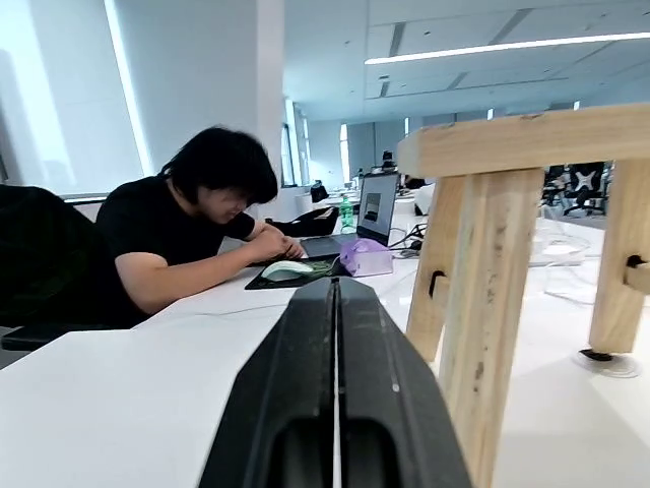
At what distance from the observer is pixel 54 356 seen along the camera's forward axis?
44.0 cm

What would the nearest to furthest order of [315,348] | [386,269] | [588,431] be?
[315,348] < [588,431] < [386,269]

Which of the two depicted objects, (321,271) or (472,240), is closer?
(472,240)

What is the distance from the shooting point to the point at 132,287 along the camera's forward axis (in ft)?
2.077

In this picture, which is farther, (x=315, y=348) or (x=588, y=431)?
(x=588, y=431)

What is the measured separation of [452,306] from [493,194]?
63 mm

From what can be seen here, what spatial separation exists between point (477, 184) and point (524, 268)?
0.049 metres

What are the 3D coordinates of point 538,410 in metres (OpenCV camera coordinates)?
(0.180, 0.125, 0.268)

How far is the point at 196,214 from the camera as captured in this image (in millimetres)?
839

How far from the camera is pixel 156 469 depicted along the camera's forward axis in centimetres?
24.0

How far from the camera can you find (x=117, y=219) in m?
0.716

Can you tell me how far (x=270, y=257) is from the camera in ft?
2.750

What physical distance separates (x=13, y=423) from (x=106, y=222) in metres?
0.534

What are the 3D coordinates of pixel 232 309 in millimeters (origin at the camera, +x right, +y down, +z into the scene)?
(-185, 81, 570)

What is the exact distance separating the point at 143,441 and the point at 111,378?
0.143 m

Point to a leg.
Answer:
(477, 306)

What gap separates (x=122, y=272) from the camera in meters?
0.646

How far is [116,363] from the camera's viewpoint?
1.333 feet
